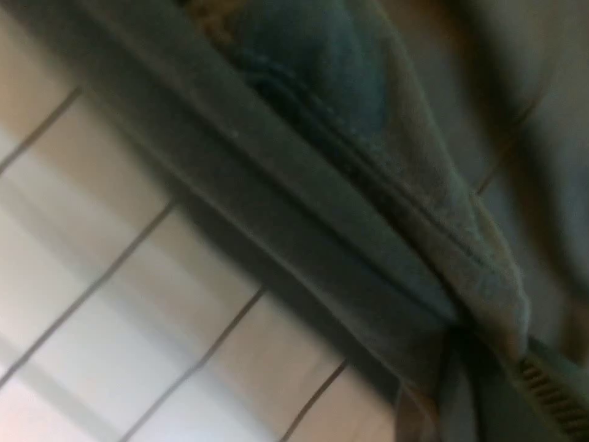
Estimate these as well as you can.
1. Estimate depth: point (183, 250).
20.1 cm
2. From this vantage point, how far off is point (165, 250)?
19.9 cm
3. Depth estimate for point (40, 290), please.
19.0 cm
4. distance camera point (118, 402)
20.3 cm
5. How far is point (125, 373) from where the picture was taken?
20.2 cm
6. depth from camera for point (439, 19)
21.5 cm
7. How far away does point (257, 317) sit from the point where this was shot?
21.2 cm
